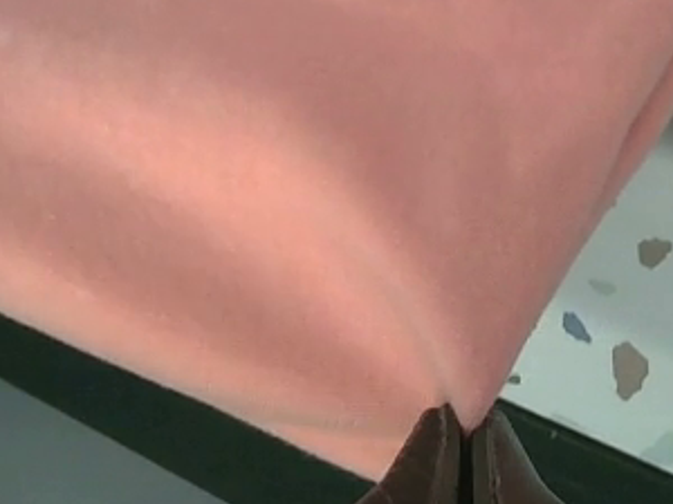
<question>what depth is the point at (169,227) at
No need to be exact.</question>
<answer>16 centimetres</answer>
<question>Let me know the depth of the point at (431,473). No need to be exact.</question>
<answer>10 centimetres</answer>
<question>What distance separates the point at (384,446) from the point at (627,366)? No need to be exact.</question>
<answer>15 centimetres</answer>
